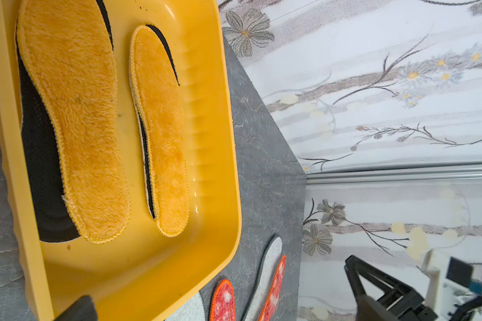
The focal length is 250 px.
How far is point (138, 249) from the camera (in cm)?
28.8
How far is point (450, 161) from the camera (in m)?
0.779
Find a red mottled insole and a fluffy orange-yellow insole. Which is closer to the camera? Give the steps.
Red mottled insole: pixel (274, 295), depth ≈ 57.9 cm
Fluffy orange-yellow insole: pixel (62, 37), depth ≈ 21.1 cm
Comparison: 21.1 < 57.9
Answer: fluffy orange-yellow insole
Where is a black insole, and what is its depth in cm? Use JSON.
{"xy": [57, 229], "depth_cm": 21.0}
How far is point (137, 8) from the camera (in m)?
0.301
